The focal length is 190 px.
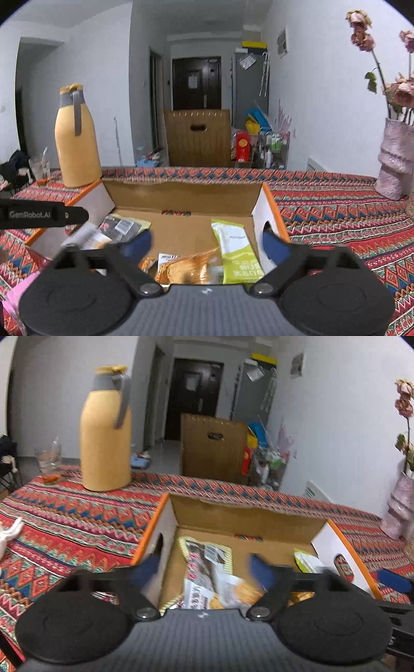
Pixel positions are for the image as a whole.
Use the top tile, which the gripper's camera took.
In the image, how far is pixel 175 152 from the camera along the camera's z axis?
1087 millimetres

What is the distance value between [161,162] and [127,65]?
65.47 inches

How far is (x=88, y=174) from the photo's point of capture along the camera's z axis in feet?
1.659

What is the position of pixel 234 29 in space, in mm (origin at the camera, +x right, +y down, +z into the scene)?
(587, -3507, 3202)

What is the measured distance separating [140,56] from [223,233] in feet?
10.680

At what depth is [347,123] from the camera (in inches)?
31.87

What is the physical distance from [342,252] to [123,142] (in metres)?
2.968

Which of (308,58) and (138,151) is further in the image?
(138,151)

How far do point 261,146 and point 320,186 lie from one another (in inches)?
63.13

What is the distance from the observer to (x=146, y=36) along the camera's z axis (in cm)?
245.2

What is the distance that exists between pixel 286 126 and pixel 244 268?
6.618 feet

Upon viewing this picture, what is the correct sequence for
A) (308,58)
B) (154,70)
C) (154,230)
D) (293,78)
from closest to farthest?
(154,230), (308,58), (293,78), (154,70)

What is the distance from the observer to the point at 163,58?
135.69 inches

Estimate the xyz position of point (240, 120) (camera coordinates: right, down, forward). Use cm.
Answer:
(49.5, -102.3, 283.5)

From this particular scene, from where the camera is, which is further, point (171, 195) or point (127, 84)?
point (127, 84)

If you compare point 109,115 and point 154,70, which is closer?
point 109,115

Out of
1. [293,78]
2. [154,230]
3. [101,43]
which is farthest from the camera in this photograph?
[101,43]

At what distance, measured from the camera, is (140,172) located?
1.909ft

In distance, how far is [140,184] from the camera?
35.7 centimetres

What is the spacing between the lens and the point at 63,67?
2.055m

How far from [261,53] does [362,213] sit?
3.005m

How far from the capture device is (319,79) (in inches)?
41.04

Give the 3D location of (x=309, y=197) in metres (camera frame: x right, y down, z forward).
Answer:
(0.247, 0.027, 0.424)
